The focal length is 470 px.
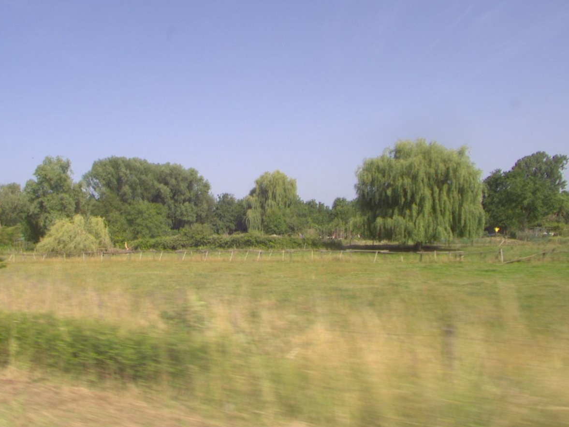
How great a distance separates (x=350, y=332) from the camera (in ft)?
44.1

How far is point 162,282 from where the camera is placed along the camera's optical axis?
29378 millimetres

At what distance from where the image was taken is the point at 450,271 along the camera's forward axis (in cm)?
3948

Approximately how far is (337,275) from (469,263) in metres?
18.1

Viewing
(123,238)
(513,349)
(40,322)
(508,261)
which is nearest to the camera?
(40,322)

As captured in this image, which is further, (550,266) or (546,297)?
(550,266)

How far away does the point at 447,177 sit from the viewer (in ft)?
190

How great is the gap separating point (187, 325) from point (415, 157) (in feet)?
190

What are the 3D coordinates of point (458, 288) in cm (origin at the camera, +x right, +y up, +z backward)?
(898, -382, -2630)

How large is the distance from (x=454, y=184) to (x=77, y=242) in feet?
161

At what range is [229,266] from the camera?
139 ft

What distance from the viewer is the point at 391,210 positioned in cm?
5986

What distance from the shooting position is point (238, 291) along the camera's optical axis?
24.1 metres

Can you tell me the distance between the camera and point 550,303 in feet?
67.4

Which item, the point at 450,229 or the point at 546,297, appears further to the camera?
the point at 450,229

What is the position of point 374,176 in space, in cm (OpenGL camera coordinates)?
(1084, 431, -6108)

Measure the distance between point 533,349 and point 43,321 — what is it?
10.3 metres

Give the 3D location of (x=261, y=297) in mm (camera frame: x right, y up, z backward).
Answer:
(-1057, -3731, -21802)

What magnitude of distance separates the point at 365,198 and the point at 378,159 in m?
5.39

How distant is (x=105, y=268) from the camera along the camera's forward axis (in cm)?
4263

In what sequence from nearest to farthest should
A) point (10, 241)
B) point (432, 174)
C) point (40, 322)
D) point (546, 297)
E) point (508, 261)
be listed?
point (40, 322) < point (10, 241) < point (546, 297) < point (508, 261) < point (432, 174)

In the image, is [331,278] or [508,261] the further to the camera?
[508,261]

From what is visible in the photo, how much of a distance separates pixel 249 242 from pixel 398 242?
868 inches
